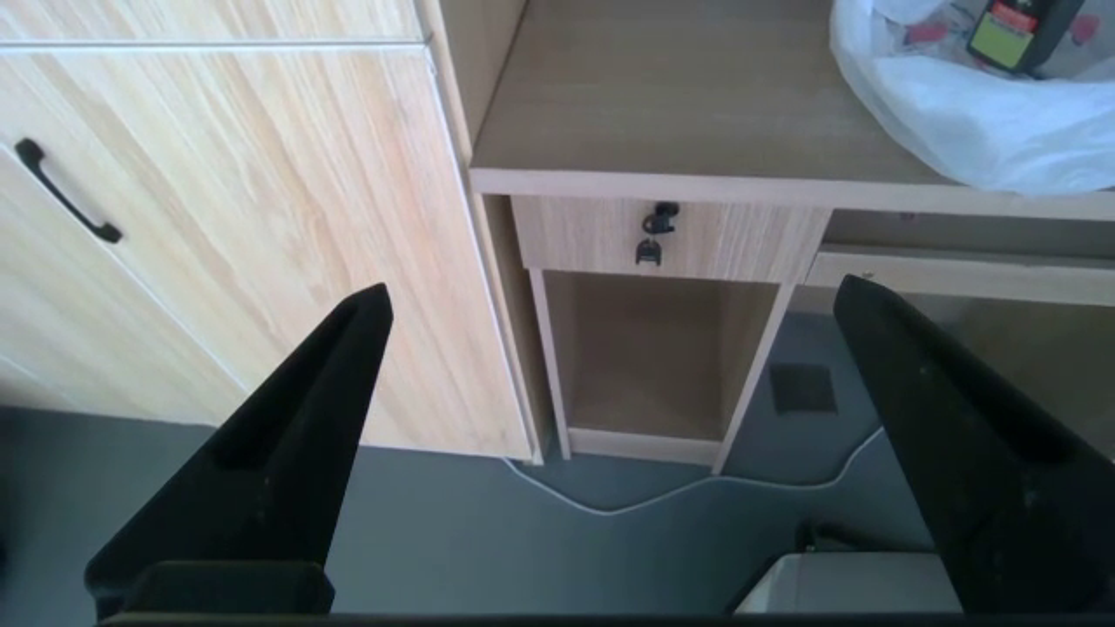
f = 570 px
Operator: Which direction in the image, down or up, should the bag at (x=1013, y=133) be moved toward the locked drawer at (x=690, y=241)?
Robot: Down
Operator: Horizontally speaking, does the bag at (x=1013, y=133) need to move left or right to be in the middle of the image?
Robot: Left
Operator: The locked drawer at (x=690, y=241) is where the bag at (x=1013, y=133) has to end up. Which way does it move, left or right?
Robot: Left
